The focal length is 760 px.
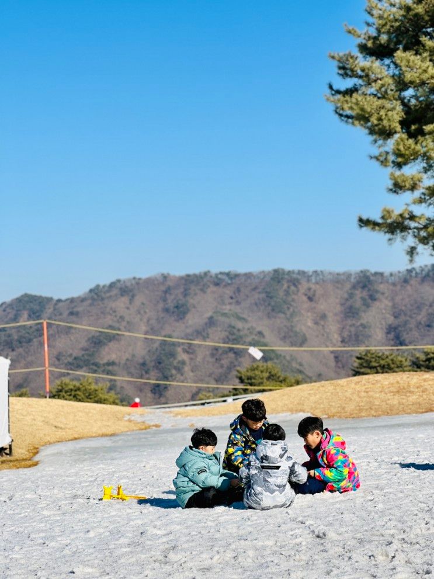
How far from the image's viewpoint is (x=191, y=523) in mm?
5914

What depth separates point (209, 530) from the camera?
5.58 meters

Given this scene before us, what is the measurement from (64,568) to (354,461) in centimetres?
498

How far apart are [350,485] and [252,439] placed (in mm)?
978

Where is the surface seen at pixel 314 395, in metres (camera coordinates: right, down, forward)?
(2.51, 2.73, 19.58)

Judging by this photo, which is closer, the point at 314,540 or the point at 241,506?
the point at 314,540

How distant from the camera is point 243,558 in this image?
4.74 meters

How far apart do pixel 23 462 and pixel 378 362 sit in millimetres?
27603

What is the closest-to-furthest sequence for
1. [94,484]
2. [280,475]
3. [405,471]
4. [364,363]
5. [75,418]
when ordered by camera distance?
[280,475] → [405,471] → [94,484] → [75,418] → [364,363]

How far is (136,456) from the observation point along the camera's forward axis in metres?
12.4

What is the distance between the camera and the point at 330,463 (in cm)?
667

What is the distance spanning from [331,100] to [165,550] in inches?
753

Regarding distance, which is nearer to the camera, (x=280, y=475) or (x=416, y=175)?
(x=280, y=475)

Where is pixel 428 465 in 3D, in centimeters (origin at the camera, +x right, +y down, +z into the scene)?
(230, 192, 829)

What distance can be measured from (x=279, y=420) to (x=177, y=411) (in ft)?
15.9

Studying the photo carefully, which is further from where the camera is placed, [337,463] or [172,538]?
[337,463]

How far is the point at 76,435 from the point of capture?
55.8 ft

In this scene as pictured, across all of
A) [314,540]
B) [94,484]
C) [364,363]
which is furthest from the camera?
[364,363]

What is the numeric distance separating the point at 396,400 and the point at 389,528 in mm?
13123

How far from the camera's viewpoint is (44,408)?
19000 mm

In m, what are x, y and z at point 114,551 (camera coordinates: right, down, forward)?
(-0.70, 1.79, 5.21)

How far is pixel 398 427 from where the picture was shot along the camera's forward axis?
13820 millimetres

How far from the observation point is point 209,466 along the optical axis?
666 cm
